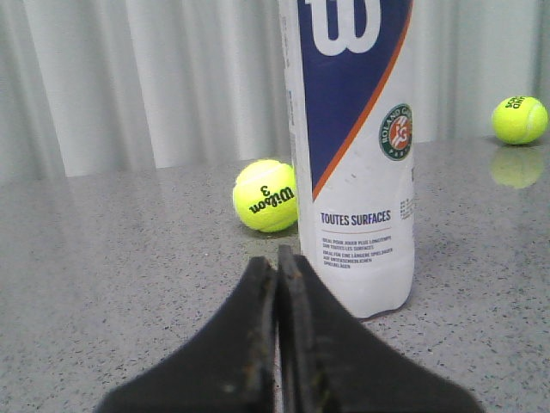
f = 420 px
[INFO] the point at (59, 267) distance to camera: 37 centimeters.
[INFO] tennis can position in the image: (354, 164)
